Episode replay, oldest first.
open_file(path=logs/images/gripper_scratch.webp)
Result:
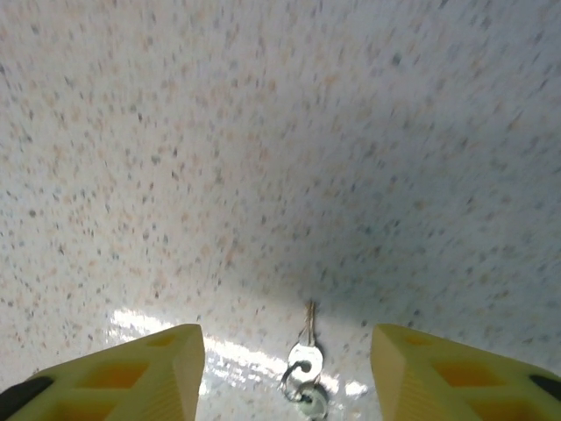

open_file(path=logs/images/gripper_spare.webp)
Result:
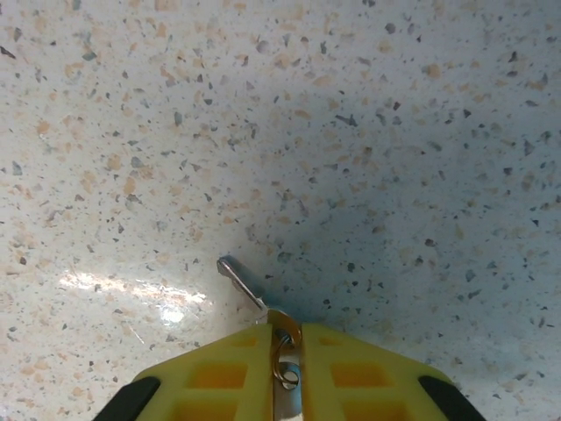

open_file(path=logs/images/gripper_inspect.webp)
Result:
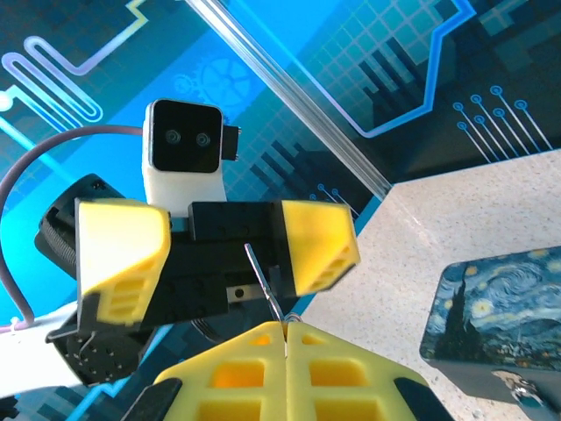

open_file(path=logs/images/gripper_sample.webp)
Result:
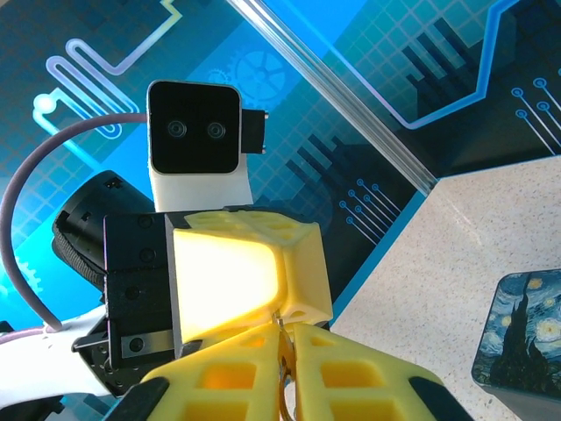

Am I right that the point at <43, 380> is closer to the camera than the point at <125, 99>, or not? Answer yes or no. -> yes
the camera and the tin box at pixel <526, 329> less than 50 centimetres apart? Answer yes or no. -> yes
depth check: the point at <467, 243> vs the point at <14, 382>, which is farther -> the point at <467, 243>
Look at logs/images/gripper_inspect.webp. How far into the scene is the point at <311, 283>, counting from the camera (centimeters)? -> 18.6 centimetres
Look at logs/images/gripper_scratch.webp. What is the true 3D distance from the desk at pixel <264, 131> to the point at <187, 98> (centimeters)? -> 3.9 centimetres
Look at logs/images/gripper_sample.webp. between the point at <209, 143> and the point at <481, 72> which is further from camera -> the point at <481, 72>
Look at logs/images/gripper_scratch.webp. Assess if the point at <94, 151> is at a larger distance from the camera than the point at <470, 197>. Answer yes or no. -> yes
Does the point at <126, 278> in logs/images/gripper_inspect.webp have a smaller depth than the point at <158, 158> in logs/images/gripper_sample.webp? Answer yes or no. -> yes
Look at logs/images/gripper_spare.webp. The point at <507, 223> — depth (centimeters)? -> 8.6 centimetres
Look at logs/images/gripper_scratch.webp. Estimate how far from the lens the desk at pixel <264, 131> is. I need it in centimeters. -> 14.5 centimetres
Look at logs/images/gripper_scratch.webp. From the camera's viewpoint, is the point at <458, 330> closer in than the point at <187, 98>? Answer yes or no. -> yes
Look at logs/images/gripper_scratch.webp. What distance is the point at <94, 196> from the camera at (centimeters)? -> 16.0 centimetres
